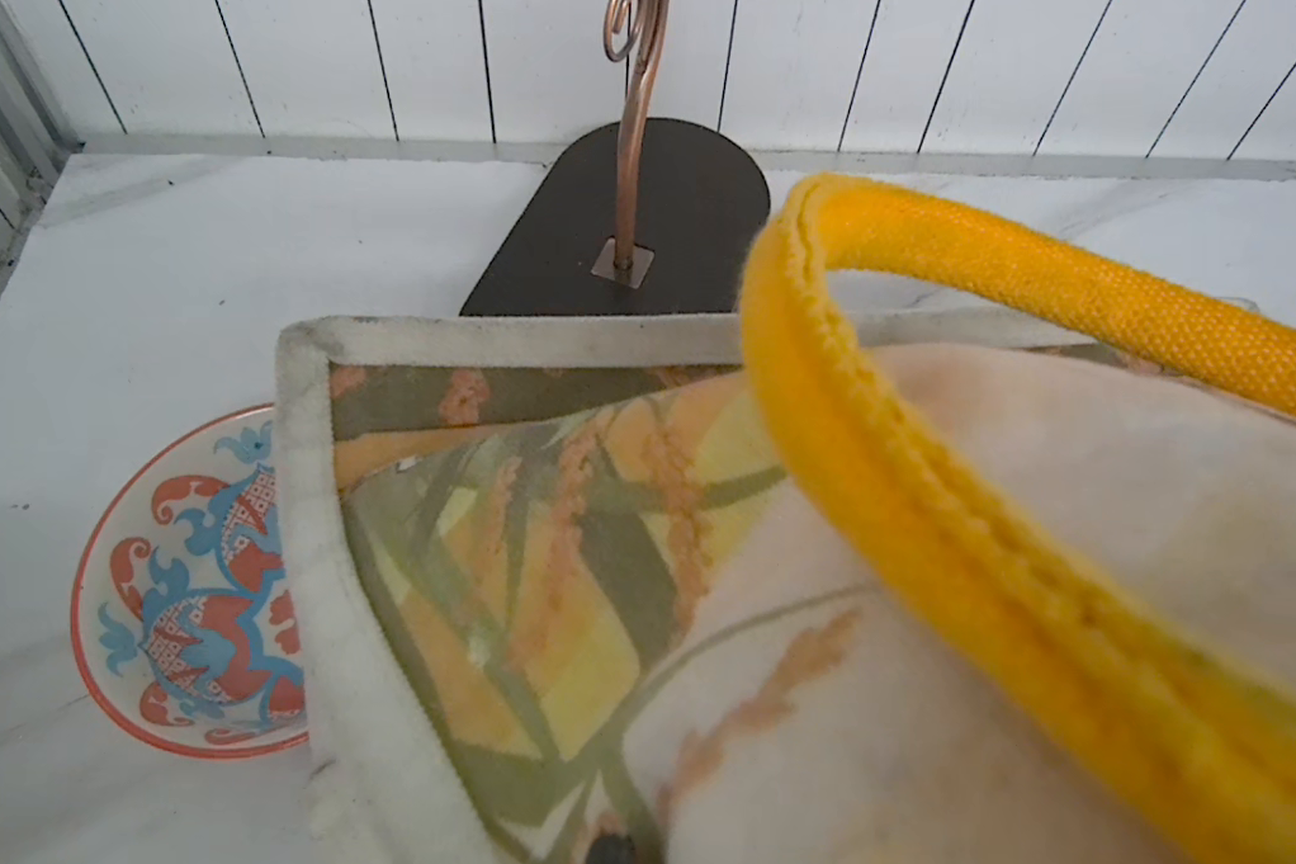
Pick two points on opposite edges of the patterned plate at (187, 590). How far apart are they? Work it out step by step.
Actual span ~ 10.1 cm
Edges: (161, 451), (201, 758)
Span in the image = sqrt((201 - 161)**2 + (758 - 451)**2) = 310 px
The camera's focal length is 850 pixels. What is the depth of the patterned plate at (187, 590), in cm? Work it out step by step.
Distance from the camera = focal length * actual span / span in the image = 850 * 10.1 / 310 = 27.7 cm
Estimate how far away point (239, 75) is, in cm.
45.7
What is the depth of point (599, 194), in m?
0.44
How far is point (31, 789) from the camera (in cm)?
28.8
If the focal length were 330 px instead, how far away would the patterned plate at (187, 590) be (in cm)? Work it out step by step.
Distance from the camera = focal length * actual span / span in the image = 330 * 10.1 / 310 = 10.8 cm
